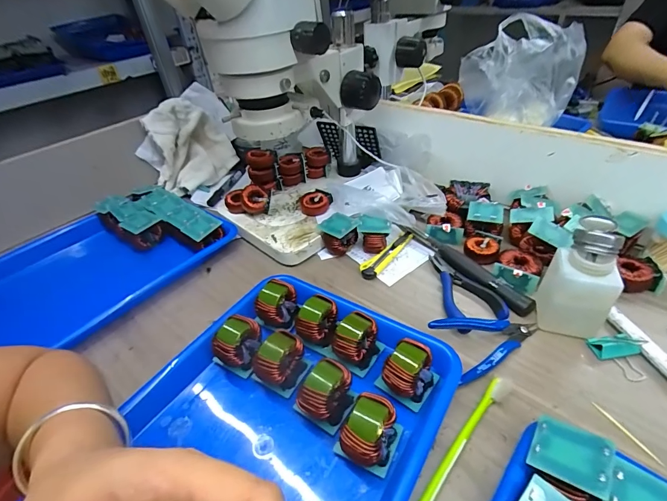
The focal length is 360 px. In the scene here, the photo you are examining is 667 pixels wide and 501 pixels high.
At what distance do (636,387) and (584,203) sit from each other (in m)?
0.252

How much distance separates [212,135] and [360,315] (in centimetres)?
53.4

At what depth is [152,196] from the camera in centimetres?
59.0

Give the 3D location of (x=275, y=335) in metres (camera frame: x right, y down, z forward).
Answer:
(-0.058, 0.084, 0.353)

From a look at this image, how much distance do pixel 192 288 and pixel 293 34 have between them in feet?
1.120

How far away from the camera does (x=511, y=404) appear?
327 mm

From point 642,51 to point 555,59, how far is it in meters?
0.378

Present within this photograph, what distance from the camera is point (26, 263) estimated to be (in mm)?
539

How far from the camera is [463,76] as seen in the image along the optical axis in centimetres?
73.2

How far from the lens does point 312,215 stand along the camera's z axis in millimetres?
552

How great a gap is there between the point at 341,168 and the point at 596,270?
418 millimetres

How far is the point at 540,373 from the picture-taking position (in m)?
0.355

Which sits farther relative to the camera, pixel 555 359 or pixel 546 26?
pixel 546 26

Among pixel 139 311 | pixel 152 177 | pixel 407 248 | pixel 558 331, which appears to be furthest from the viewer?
pixel 152 177

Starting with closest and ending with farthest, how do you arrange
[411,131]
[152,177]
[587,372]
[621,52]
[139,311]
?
[587,372] < [139,311] < [411,131] < [152,177] < [621,52]

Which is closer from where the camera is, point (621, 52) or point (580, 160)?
point (580, 160)

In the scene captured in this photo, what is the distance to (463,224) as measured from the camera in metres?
0.514

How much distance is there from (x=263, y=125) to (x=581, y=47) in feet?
2.121

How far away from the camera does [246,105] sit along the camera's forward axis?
1.431 feet

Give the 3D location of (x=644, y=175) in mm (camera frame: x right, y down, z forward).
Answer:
(382, -92, 436)

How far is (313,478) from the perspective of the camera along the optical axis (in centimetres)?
29.2

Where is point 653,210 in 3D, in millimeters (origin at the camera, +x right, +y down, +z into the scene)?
(401, -49, 446)

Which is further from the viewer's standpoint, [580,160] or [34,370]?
[580,160]
